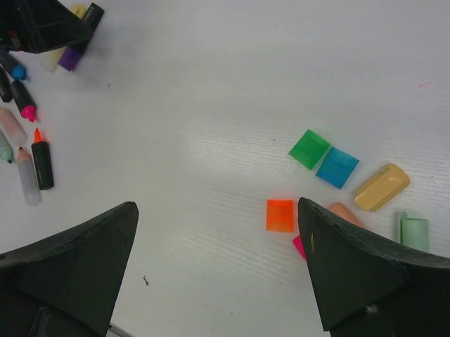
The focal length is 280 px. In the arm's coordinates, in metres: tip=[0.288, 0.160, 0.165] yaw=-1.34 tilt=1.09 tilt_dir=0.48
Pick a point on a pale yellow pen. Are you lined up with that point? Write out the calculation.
Pale yellow pen: pixel (50, 61)
Where the gripper would land if lowered vertically: (278, 209)
Gap right in the picture ≈ -0.350 m
Gap up in the picture ≈ 0.236 m
Picture right, in the arm's axes = (cos(yaw), sin(yaw)) = (cos(-1.34), sin(-1.34)) = (0.229, -0.973)
Picture up, in the arm's axes = (-sin(yaw), cos(yaw)) = (0.973, 0.229)
Move = gap right × picture right + gap up × picture up = -0.350 × (0.229, -0.973) + 0.236 × (0.973, 0.229) = (0.149, 0.395) m
Goal = tip + move = (0.288, 0.160) + (0.149, 0.395) = (0.437, 0.555) m
Length of the move = √(0.149² + 0.395²) = 0.422 m
Lined up (within 0.02 m)? 0.422 ≥ 0.02, so no
